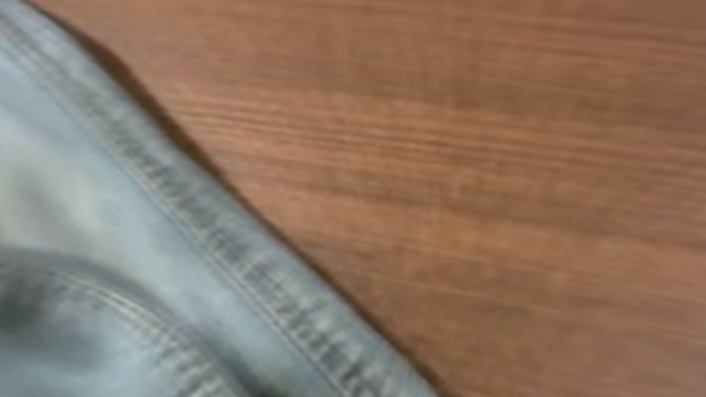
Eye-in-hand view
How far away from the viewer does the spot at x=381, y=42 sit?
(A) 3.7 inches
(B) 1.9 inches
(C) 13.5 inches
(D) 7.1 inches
(D) 7.1 inches

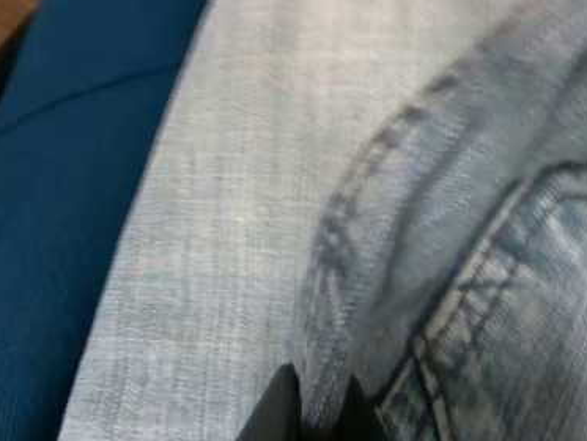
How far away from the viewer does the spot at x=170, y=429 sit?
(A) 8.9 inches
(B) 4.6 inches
(B) 4.6 inches

